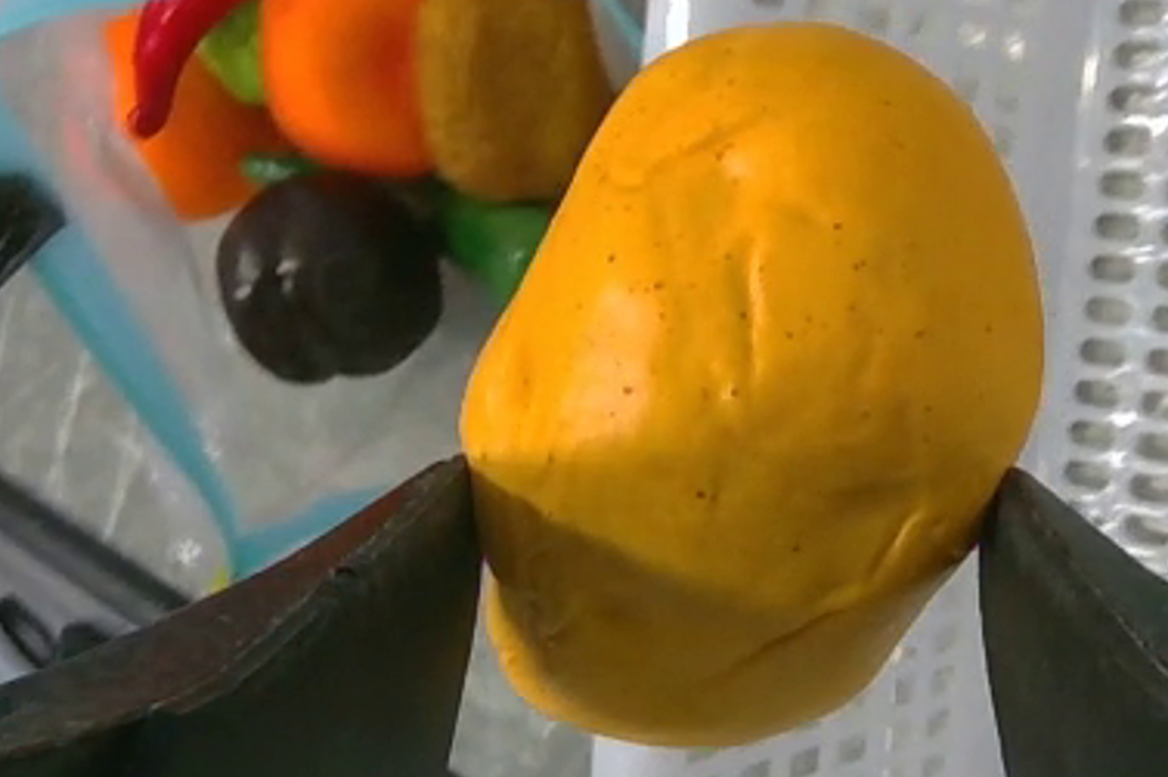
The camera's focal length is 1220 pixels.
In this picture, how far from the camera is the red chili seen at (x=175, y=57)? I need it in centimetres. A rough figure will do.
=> 39 cm
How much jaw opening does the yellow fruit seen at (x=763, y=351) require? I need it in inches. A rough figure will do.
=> 2 in
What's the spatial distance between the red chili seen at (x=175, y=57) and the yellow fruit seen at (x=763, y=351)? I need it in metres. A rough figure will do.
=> 0.34 m
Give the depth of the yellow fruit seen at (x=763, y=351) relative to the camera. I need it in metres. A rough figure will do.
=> 0.12 m
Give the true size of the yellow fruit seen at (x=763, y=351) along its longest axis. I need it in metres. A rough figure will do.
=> 0.08 m
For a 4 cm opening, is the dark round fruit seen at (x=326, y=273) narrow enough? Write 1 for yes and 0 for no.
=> 0
